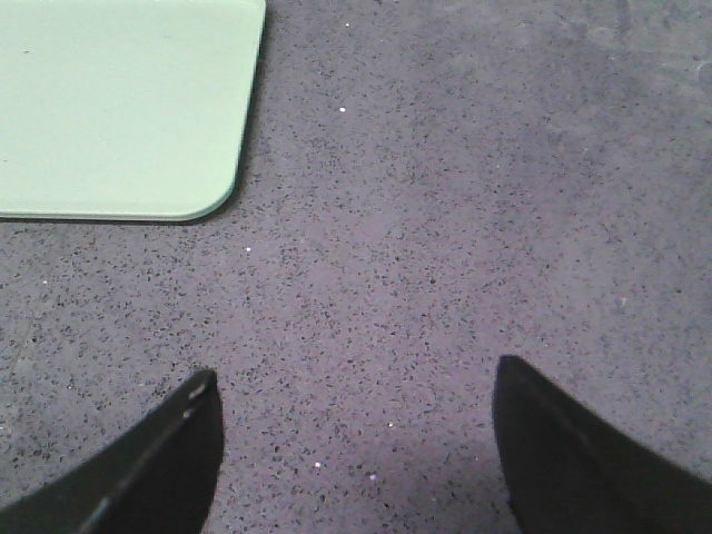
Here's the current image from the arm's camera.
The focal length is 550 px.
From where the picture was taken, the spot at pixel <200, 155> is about 39.1cm away.
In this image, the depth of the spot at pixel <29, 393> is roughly 29.4cm.
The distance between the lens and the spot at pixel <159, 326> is 31.7cm.
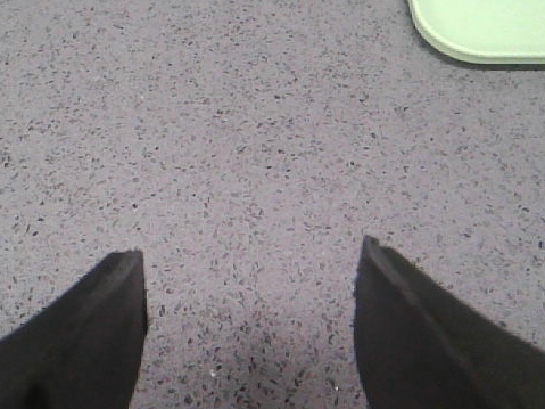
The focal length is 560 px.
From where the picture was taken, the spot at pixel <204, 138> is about 27.0cm away.
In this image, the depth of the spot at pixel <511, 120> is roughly 29.2cm.
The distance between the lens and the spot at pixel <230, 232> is 24.9cm.
